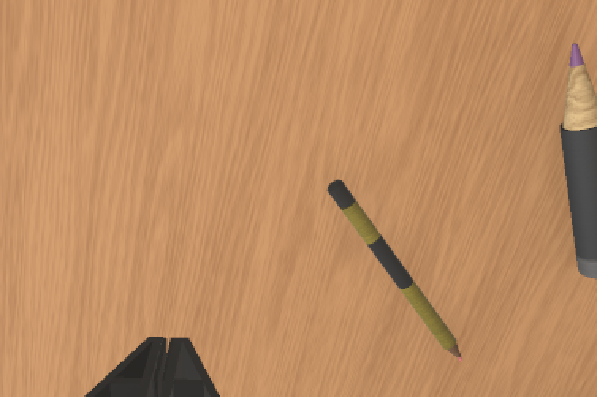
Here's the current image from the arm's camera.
What's the left-right and up-down distance between where the gripper is pointing and the marker seen at x=589, y=176 (centimeters)? Round it. Answer in JSON. Count right and down as positive.
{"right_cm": 15, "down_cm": -2}

Depth of the marker seen at x=589, y=176 from the viewer (centimeters)? Round it. Answer in JSON.
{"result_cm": 24}

In this picture, how far from the camera is the point at x=3, y=362 (centimeters)? Round it. Answer in JSON.
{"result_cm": 30}

What is the distance between the camera and the pen seen at x=393, y=266 (centimeters)? Round it. Answer in JSON.
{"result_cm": 27}

distance from camera to the point at x=550, y=215 (centimeters)? Round it. Answer in JSON.
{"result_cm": 26}

Looking at this frame, should the TCP go left to align with the pen seen at x=393, y=266? Answer in JSON.
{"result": false}

